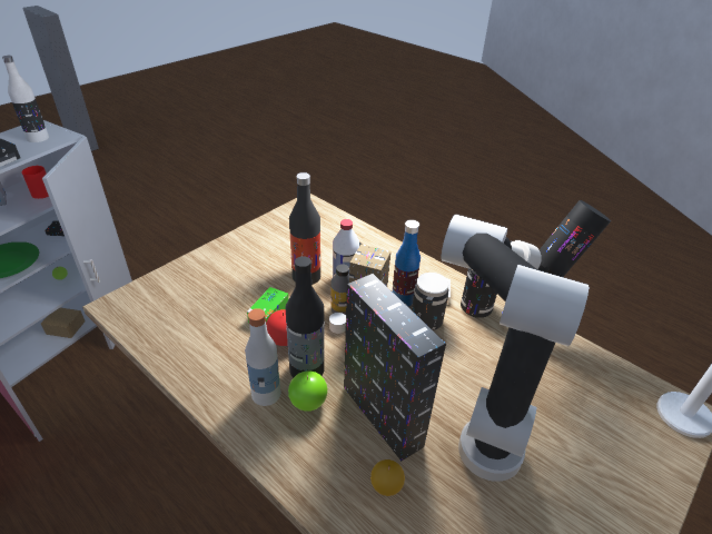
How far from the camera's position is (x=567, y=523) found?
0.89 metres

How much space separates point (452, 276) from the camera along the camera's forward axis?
54.87 inches

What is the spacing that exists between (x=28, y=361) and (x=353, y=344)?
1.87 meters

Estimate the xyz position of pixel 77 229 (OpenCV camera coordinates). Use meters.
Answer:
(-1.052, -0.141, 1.949)

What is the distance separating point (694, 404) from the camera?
1026 mm

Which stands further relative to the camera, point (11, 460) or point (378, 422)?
point (11, 460)

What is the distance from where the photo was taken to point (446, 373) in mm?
1135

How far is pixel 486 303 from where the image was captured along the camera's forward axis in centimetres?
123.5

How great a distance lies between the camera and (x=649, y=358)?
2.35 metres

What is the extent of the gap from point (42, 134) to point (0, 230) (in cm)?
39.2

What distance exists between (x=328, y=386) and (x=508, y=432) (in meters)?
0.39

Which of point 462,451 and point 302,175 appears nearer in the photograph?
point 462,451

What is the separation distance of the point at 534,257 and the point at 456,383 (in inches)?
12.36

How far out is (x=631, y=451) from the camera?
1.00 meters

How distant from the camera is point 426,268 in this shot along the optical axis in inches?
55.74

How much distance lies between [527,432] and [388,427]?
24.8 centimetres

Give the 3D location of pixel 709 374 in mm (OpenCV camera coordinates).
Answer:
(671, 204, 981)

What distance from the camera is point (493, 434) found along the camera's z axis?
88.6cm

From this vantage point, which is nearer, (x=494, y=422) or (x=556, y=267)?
(x=494, y=422)

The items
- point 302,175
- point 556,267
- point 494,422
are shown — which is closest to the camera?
point 494,422

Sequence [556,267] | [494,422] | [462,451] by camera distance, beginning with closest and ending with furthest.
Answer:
[494,422] → [462,451] → [556,267]

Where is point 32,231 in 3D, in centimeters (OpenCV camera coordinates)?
(-138.2, -15.0, 220.8)

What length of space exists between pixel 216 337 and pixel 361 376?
390 millimetres
